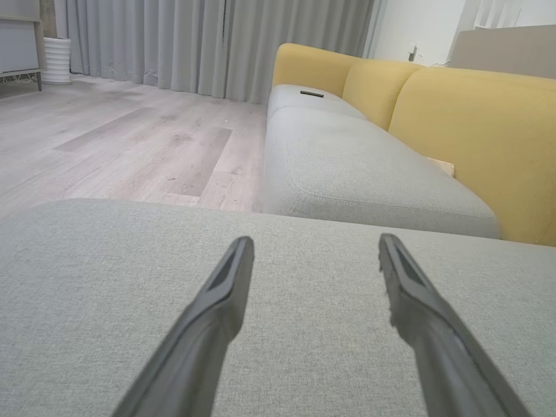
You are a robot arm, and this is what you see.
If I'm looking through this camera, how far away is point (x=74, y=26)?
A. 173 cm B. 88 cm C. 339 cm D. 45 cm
C
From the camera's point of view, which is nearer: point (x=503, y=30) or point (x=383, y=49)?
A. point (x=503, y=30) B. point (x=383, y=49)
A
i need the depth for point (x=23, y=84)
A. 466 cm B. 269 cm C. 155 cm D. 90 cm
B
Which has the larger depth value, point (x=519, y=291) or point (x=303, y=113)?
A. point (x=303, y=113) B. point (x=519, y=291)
A
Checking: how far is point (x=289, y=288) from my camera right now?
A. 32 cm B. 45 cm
A
